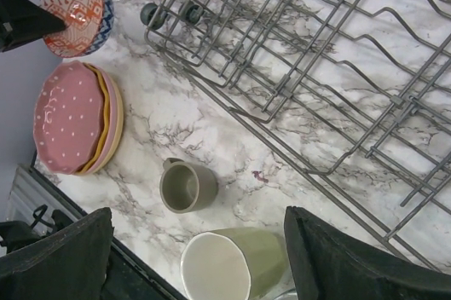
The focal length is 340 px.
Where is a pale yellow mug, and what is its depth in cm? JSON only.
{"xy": [230, 266], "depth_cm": 35.1}
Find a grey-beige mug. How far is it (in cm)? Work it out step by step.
Pixel: (188, 185)
Opposite edges: (161, 183), (216, 192)
Size in the image = sqrt((216 - 161)^2 + (192 - 183)^2) = 56 px
Actual size ≈ 7.6 cm
Distance = focal length * actual size / size in the image = 340 * 7.6 / 56 = 46.1 cm
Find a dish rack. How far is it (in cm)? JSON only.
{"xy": [319, 46], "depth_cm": 39.0}
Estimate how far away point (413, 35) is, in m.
0.327
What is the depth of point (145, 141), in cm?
54.9
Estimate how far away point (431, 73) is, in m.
0.324
